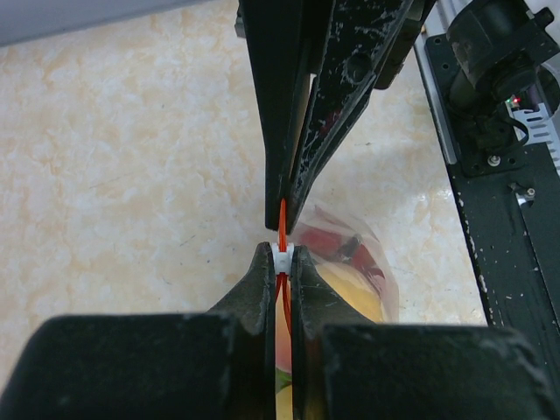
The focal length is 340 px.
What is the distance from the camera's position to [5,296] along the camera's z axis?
1.470 feet

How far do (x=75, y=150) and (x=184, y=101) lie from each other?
0.17 meters

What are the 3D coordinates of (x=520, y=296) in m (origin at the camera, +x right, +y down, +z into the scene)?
(0.255, 0.092, 0.365)

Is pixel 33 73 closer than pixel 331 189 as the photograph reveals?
No

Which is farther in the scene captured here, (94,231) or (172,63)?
(172,63)

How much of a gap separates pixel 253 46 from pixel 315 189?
0.33 m

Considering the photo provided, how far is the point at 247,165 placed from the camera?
1.472 ft

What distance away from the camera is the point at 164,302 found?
1.372ft

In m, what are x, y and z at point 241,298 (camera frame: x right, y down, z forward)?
(-0.011, 0.023, 0.090)

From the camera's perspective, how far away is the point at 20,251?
18.18 inches

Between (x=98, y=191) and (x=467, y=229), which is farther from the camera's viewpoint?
(x=98, y=191)

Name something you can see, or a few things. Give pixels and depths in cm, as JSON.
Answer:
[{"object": "thin red-orange zipper", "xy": [283, 219], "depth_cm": 14.1}]

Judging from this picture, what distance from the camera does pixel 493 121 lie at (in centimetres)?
40.5

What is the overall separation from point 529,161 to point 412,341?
460 mm

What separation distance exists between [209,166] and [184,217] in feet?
0.25

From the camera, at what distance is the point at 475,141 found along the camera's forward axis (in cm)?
40.1

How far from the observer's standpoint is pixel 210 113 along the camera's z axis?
476 mm

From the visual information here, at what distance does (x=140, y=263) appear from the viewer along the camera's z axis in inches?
17.10
